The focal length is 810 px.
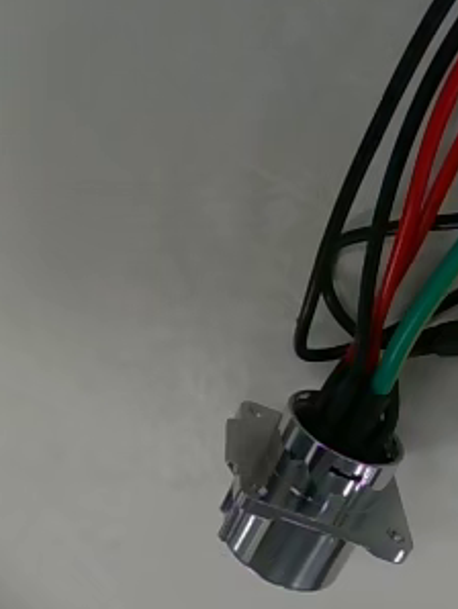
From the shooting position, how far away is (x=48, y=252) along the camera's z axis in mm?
182

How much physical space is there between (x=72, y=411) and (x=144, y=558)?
5.5 centimetres

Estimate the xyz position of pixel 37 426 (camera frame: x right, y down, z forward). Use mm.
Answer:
(-54, 35, 225)

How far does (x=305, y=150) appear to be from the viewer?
0.134m

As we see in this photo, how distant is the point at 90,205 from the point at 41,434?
86mm

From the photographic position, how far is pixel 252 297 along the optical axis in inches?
6.14

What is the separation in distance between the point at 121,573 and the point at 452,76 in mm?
190

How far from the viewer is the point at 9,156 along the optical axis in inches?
6.79

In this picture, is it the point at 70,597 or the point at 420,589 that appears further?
the point at 70,597

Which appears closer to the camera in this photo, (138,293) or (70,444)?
(138,293)

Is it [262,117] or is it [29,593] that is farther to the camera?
[29,593]

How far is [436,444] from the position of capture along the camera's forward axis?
0.150 m

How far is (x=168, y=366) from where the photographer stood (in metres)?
0.180

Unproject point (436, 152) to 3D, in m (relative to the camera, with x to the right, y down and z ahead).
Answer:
(0.030, -0.021, 0.120)

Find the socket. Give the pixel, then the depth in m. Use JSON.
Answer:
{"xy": [313, 489], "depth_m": 0.129}

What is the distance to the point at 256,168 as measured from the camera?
0.141 meters

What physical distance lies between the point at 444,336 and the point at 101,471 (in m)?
0.122

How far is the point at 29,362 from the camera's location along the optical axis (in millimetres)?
210
